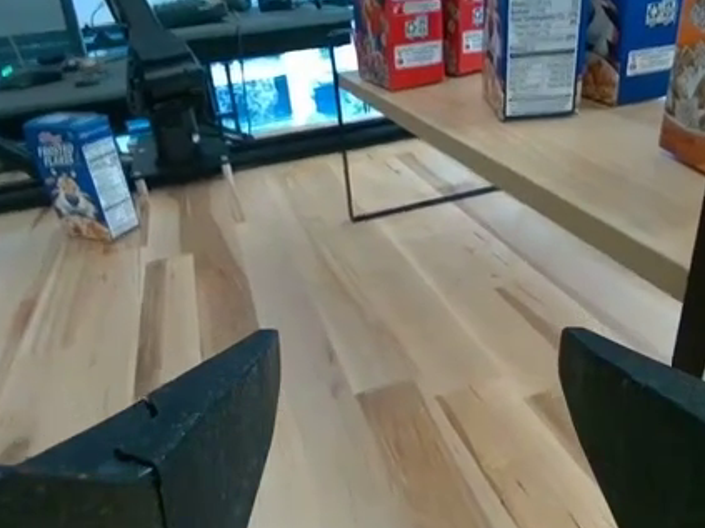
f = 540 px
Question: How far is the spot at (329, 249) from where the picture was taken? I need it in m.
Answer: Approximately 0.505 m.

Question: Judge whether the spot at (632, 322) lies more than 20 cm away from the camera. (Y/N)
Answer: Y

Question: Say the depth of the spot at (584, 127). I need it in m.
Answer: Close to 0.271 m.

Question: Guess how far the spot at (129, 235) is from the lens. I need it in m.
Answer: 0.578 m.

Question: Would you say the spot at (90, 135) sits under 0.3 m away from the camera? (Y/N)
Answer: N

